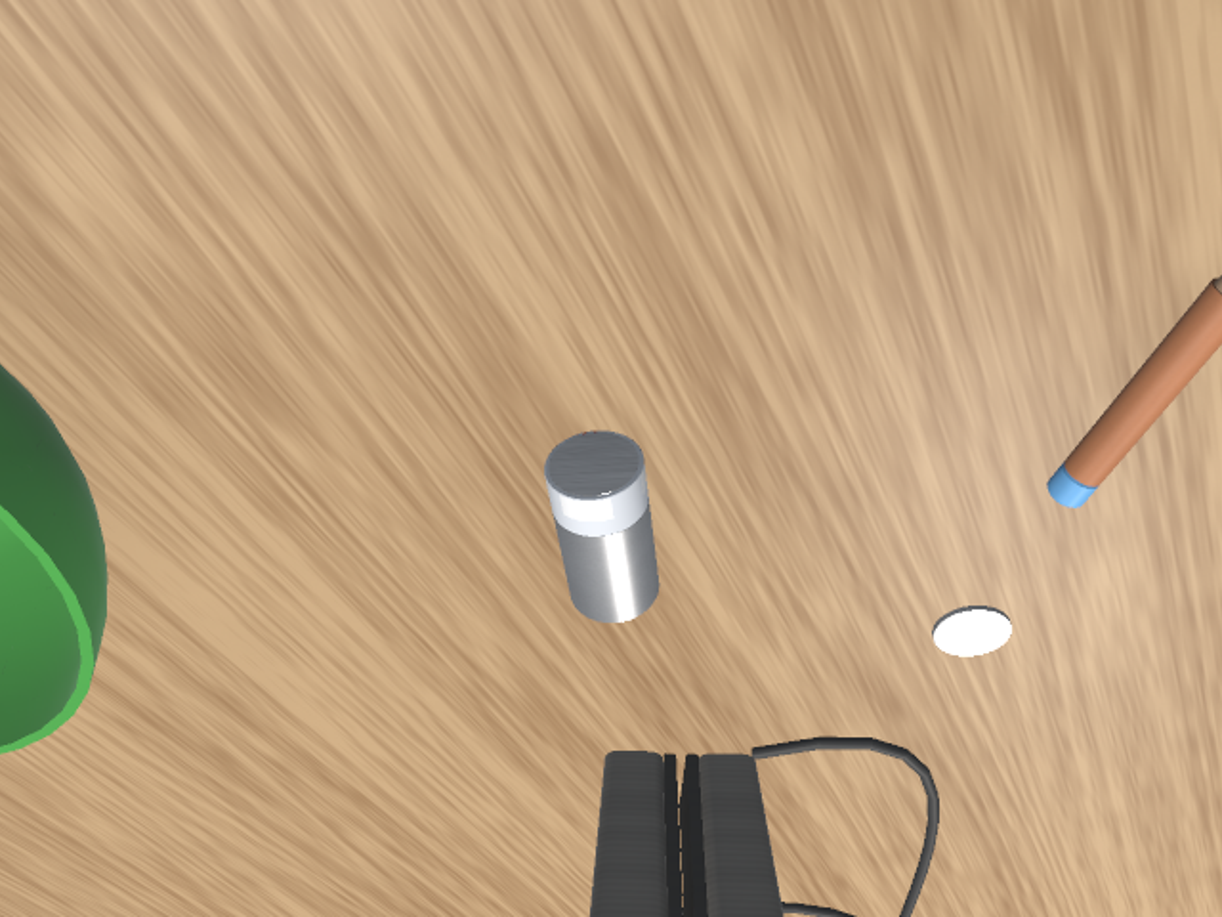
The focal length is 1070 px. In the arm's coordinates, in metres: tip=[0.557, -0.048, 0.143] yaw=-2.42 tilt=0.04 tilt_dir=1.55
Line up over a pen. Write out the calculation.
Pen: pixel (1171, 367)
Going straight down, the gripper lands at: (669, 133)
Offset right in the image ≈ 0.120 m
Offset up in the image ≈ -0.050 m
Image right, in the arm's axes = (cos(yaw), sin(yaw)) = (cos(-2.42), sin(-2.42)) = (-0.751, -0.661)
Image up, in the arm's axes = (-sin(yaw), cos(yaw)) = (0.661, -0.751)
Move = offset right * image right + offset up * image up = 0.120 * (-0.751, -0.661) + (-0.050) * (0.661, -0.751) = (-0.123, -0.042) m
Target = tip + move = (0.557, -0.048) + (-0.123, -0.042) = (0.434, -0.090) m
Length of the move = sqrt((-0.123)^2 + (-0.042)^2) = 0.130 m
Lined up before the move (within 0.02 m)? 0.130 >= 0.02, so no
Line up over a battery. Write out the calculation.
Battery: pixel (604, 524)
Going straight down, the gripper lands at: (669, 133)
Offset right in the image ≈ -0.011 m
Offset up in the image ≈ -0.094 m
Image right, in the arm's axes = (cos(yaw), sin(yaw)) = (cos(-2.42), sin(-2.42)) = (-0.751, -0.661)
Image up, in the arm's axes = (-sin(yaw), cos(yaw)) = (0.661, -0.751)
Move = offset right * image right + offset up * image up = -0.011 * (-0.751, -0.661) + (-0.094) * (0.661, -0.751) = (-0.054, 0.078) m
Target = tip + move = (0.557, -0.048) + (-0.054, 0.078) = (0.503, 0.030) m
Length of the move = sqrt((-0.054)^2 + 0.078^2) = 0.095 m
Lined up before the move (within 0.02 m)? 0.095 >= 0.02, so no
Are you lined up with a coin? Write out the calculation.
Coin: pixel (972, 631)
Going straight down, the gripper lands at: (669, 133)
Offset right in the image ≈ 0.105 m
Offset up in the image ≈ -0.161 m
Image right, in the arm's axes = (cos(yaw), sin(yaw)) = (cos(-2.42), sin(-2.42)) = (-0.751, -0.661)
Image up, in the arm's axes = (-sin(yaw), cos(yaw)) = (0.661, -0.751)
Move = offset right * image right + offset up * image up = 0.105 * (-0.751, -0.661) + (-0.161) * (0.661, -0.751) = (-0.185, 0.052) m
Target = tip + move = (0.557, -0.048) + (-0.185, 0.052) = (0.372, 0.004) m
Length of the move = sqrt((-0.185)^2 + 0.052^2) = 0.192 m
Lined up (within 0.02 m)? 0.192 >= 0.02, so no
